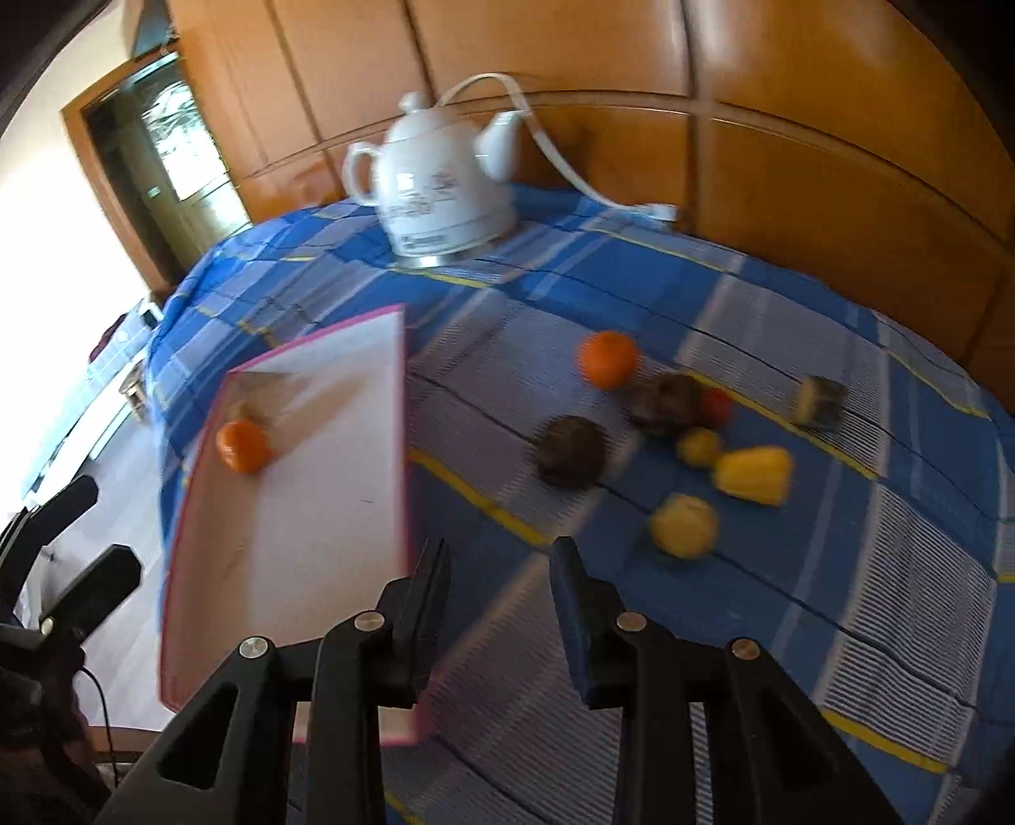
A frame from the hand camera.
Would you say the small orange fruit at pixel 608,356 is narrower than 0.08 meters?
yep
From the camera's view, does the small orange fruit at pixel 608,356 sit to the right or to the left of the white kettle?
right
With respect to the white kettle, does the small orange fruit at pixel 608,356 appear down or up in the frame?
down
